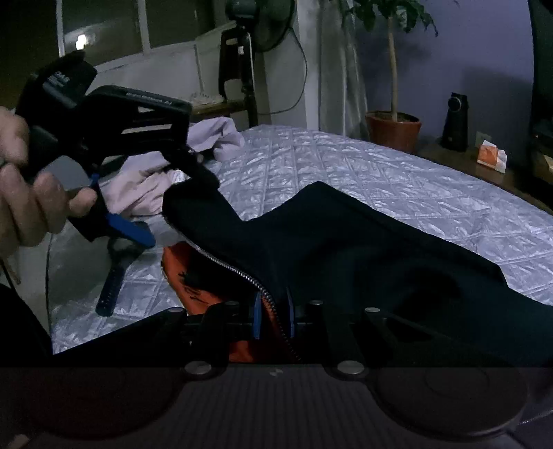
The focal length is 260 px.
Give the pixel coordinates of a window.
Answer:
[138,27]

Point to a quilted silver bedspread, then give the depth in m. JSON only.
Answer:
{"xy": [345, 180], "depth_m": 0.413}

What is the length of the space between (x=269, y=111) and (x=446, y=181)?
0.993 meters

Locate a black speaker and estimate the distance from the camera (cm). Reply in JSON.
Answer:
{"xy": [456, 121], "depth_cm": 72.5}

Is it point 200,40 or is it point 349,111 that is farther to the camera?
point 200,40

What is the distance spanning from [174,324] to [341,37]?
1.186 meters

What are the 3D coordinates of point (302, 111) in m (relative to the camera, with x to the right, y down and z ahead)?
(0.104, -0.556, 1.037)

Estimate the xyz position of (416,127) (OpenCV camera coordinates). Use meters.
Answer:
(0.491, -0.391, 0.763)

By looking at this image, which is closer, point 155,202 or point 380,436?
point 380,436

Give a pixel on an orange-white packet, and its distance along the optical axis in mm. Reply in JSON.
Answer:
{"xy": [490, 157], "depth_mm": 653}

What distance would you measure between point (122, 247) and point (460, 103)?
3.607 ft

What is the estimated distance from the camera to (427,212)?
319 millimetres

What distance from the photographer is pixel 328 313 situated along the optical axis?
87 millimetres

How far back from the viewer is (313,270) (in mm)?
253

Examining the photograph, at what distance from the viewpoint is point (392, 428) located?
1.40 inches

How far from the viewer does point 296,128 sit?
690mm

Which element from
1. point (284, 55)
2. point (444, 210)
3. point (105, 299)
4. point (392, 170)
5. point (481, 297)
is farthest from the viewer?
point (284, 55)

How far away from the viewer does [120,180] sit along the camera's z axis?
365 millimetres

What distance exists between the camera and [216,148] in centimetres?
50.6

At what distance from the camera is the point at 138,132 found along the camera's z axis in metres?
0.170

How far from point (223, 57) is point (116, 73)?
100.5cm

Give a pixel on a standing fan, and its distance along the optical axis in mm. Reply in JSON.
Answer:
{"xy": [266, 24], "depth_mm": 819}

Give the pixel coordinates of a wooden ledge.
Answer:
(500,176)
